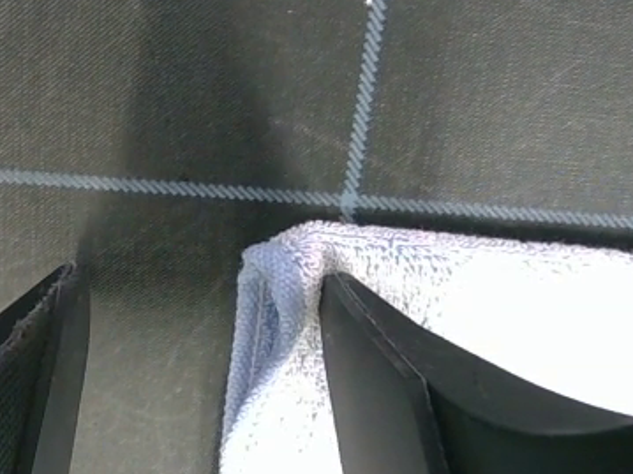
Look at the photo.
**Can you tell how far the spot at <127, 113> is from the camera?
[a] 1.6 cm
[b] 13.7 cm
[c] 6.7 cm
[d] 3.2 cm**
b

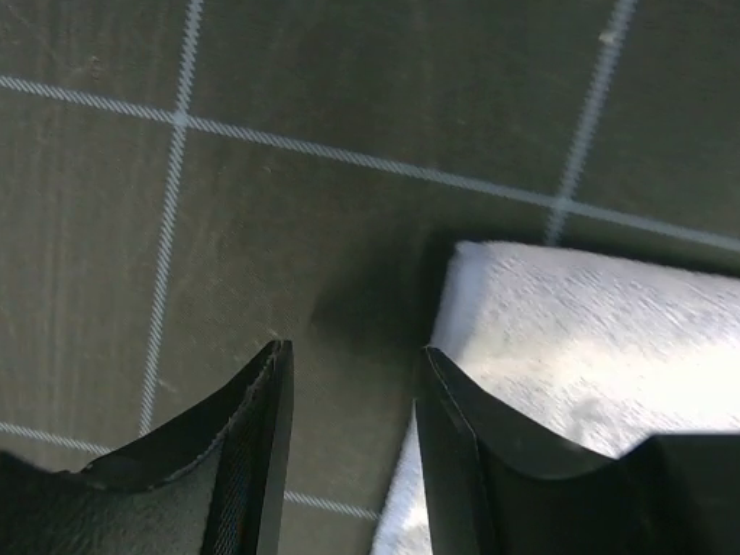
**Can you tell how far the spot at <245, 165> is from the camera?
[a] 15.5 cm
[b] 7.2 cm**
a

